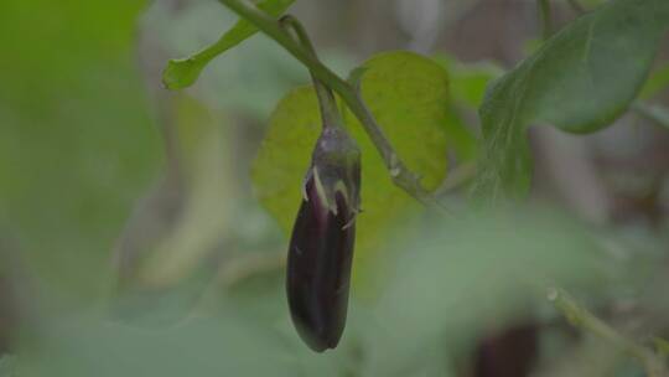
Tell me if the green leaf at <399, 119> is beyond 400 mm from the camera. Return JSON.
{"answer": true}

I want to know how far the plant stem at <317, 84> is from the purple eggplant at <323, 238>. [millimeters] Return JSON.
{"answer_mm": 71}

Which is farther away in this picture, pixel <245, 14> or pixel <296, 125>? Return JSON.
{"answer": "pixel <296, 125>"}

Quick check: how far is the green leaf at <399, 119> from pixel <296, 125> in millimeters? Return JSON.
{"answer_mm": 53}

what depth is the plant stem at <317, 84> at
[millimeters] Return JSON.
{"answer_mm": 830}

How far away does the purple eggplant sit from the point where this was shot in millimeters? Return JSON.
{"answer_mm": 812}

What's the z-distance of pixel <5, 26> from the camera in millimeters? Return JSON.
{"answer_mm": 1047}

